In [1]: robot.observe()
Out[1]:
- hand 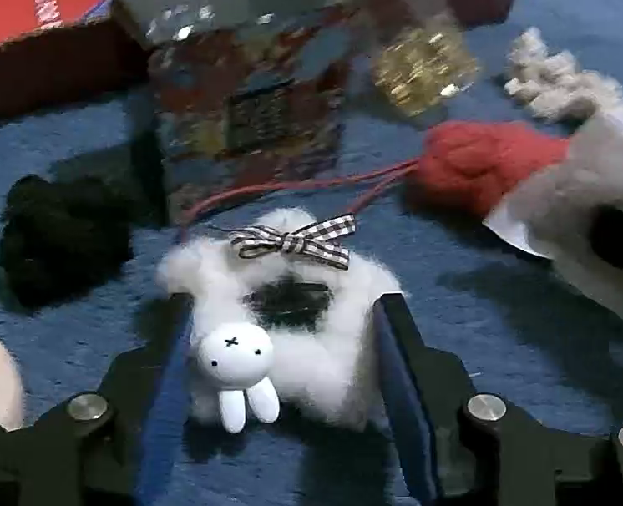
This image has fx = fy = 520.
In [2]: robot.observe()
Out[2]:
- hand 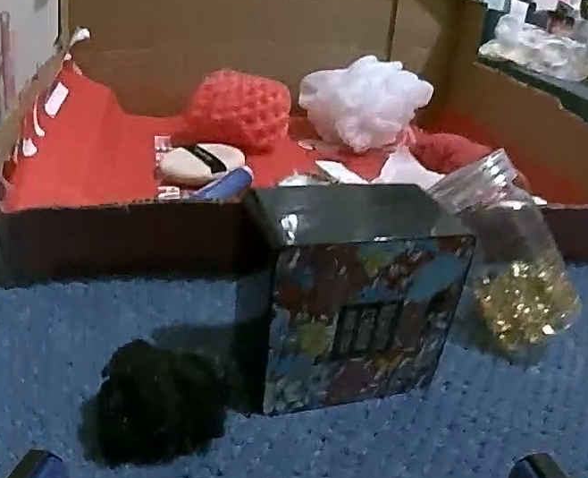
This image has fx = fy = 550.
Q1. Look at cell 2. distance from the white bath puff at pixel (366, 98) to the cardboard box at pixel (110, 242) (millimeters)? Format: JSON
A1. {"result_mm": 243}

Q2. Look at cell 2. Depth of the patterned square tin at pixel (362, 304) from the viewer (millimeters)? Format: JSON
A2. {"result_mm": 169}

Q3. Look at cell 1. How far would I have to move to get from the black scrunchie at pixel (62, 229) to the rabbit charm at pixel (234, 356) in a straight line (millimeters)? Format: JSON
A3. {"result_mm": 59}

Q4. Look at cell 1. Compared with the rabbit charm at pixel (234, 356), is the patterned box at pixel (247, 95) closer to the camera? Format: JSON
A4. {"result": false}

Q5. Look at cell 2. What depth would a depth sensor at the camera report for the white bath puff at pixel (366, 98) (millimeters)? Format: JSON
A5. {"result_mm": 402}

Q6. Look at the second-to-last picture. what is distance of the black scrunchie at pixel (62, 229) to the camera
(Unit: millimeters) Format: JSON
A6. {"result_mm": 123}

